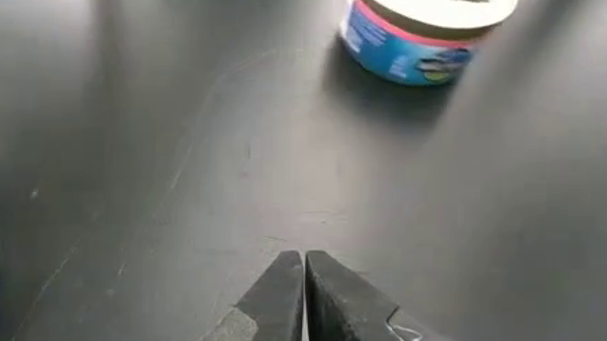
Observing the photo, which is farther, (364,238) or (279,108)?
(279,108)

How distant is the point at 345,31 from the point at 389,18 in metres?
0.036

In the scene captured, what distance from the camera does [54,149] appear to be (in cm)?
19.1

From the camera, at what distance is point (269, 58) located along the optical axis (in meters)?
0.243

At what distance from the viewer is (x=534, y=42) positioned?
0.937ft

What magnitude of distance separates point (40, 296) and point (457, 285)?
16.4 centimetres

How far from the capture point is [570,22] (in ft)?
0.994

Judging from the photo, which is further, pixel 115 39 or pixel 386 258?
pixel 115 39

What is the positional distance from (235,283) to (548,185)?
0.517 ft

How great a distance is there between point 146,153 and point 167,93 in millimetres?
38

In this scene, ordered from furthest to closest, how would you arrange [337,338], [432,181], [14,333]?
[432,181] > [14,333] > [337,338]

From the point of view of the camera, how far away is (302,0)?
0.275 metres

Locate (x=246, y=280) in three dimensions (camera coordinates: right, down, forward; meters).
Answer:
(-0.023, 0.044, 0.173)

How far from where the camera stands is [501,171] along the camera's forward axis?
0.225m

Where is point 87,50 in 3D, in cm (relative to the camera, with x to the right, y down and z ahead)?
(-11.3, -6.3, 22.7)

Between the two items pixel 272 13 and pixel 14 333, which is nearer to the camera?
pixel 14 333

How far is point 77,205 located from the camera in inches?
7.03

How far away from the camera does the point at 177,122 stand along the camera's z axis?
0.689 feet

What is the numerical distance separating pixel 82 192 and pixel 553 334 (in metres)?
0.201

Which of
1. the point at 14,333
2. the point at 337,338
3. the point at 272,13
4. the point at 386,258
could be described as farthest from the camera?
the point at 272,13

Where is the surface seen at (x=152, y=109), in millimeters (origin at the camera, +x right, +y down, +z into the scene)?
(-73, -29, 212)

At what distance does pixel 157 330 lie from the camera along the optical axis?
0.514ft

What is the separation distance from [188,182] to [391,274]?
94 mm
